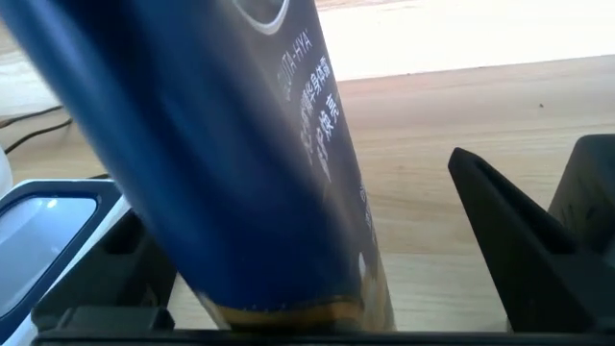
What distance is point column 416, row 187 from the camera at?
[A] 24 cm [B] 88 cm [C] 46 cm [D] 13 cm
[A]
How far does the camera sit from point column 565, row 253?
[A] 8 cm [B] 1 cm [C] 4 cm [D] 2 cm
[A]
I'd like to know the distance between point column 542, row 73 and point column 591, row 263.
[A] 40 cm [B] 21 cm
[A]
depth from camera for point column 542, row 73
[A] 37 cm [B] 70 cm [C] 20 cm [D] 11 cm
[A]
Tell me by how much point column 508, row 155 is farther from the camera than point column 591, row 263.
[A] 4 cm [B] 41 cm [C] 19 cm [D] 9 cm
[C]
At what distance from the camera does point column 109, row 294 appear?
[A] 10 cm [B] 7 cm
[B]
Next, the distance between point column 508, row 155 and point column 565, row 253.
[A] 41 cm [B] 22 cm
[B]
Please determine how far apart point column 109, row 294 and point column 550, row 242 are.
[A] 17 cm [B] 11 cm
[B]
